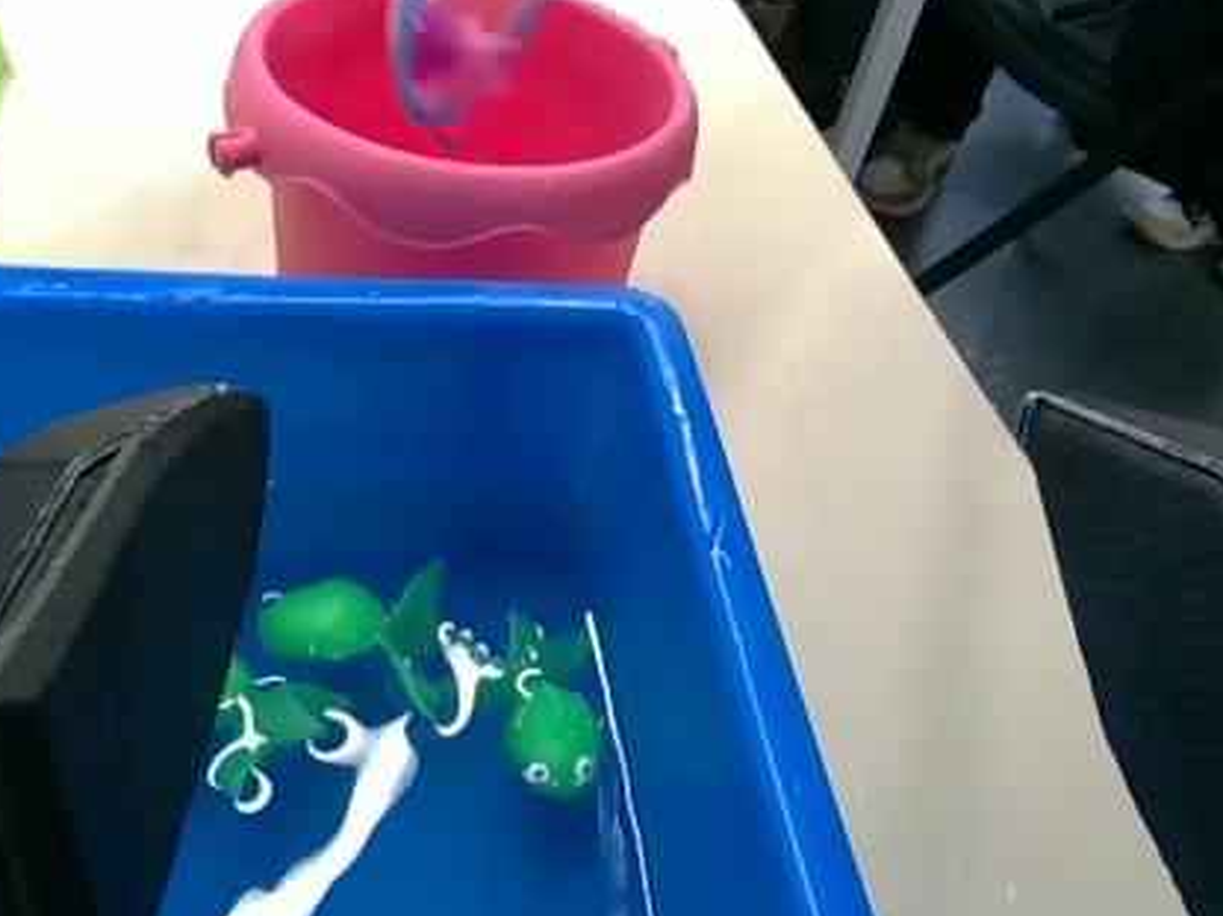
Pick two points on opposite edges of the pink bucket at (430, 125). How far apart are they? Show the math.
Real size ≈ 11.0 cm
Opposite edges: (229, 119), (694, 133)
Size in the image = √((694 - 229)² + (133 - 119)²) = 465 px
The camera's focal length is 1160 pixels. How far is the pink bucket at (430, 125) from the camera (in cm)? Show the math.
Distance from the camera = focal length × real size / size in the image = 1160 × 11.0 / 465 = 27.4 cm
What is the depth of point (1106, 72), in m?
1.139
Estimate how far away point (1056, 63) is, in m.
1.169
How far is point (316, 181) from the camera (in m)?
0.252
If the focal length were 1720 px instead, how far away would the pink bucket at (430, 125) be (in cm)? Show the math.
Distance from the camera = focal length × real size / size in the image = 1720 × 11.0 / 465 = 40.7 cm
